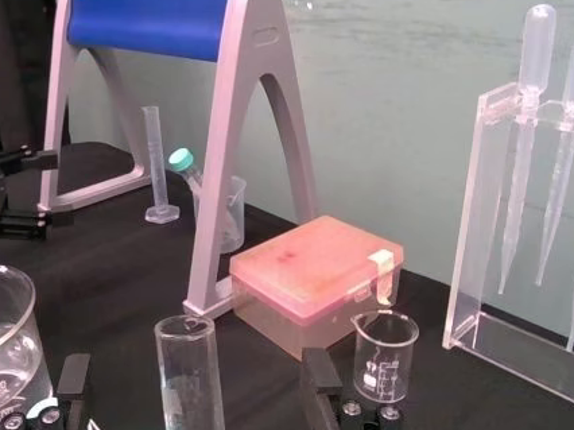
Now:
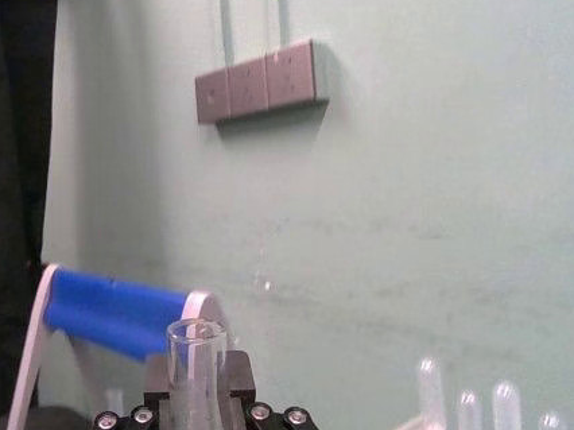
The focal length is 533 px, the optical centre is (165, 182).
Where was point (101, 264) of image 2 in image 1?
hidden
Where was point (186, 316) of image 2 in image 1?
out of view
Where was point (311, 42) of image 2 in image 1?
out of view
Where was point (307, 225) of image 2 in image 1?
out of view
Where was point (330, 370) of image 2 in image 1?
[375, 90]
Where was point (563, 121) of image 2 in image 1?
out of view
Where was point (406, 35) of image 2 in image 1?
out of view
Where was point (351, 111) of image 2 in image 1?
out of view
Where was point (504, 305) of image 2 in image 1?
out of view
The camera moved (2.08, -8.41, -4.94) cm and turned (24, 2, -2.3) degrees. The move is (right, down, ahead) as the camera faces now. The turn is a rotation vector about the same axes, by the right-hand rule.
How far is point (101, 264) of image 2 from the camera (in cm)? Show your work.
Match in image 1: hidden, so can't triangulate
Depth by eye ≈ 133.7 cm
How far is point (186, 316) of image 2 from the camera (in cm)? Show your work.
Match in image 1: out of view, so can't triangulate
Depth by eye ≈ 45.5 cm
